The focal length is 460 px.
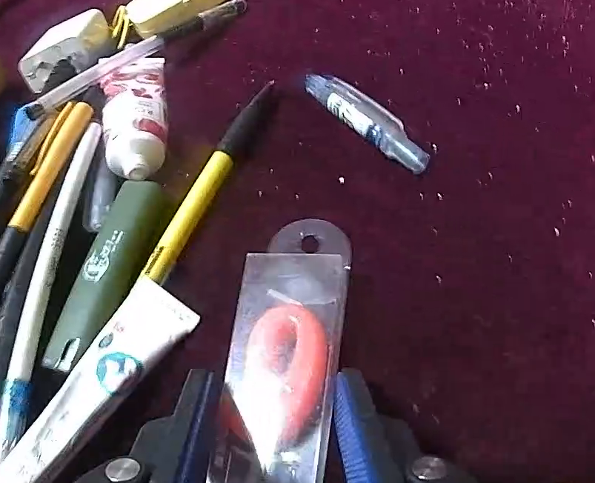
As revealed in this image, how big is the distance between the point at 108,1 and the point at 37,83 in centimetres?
13.6

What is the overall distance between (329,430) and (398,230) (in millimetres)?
71

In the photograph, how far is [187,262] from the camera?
6.37 inches

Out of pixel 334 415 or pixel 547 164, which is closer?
pixel 334 415

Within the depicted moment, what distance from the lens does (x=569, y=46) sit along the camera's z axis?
0.621 ft

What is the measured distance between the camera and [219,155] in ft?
0.580

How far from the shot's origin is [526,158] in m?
0.157

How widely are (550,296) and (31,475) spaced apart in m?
0.172

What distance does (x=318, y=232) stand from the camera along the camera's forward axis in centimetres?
15.7

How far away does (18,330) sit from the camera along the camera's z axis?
0.140 metres

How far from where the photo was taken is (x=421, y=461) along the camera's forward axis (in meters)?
0.078

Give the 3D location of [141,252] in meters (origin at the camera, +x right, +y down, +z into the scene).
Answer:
(-0.057, 0.004, 0.161)

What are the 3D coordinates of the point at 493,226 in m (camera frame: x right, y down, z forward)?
(0.067, -0.006, 0.145)

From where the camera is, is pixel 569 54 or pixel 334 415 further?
pixel 569 54

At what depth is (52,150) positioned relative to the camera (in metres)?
0.179

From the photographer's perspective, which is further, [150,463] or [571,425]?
[571,425]

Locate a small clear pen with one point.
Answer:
(367, 124)

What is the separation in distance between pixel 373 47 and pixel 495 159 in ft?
0.296
